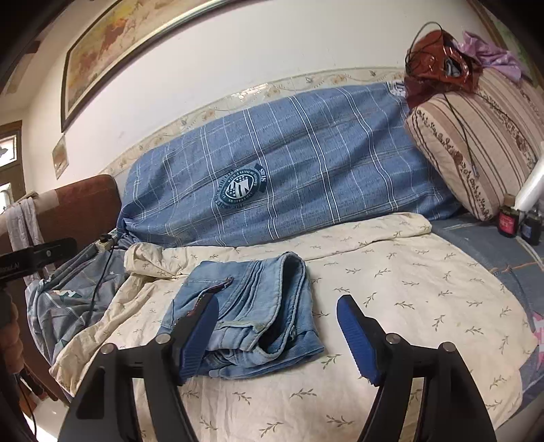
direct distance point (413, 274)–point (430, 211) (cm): 30.2
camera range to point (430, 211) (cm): 44.4
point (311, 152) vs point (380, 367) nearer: point (380, 367)
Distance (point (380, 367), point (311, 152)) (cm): 55.2
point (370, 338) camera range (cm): 7.5
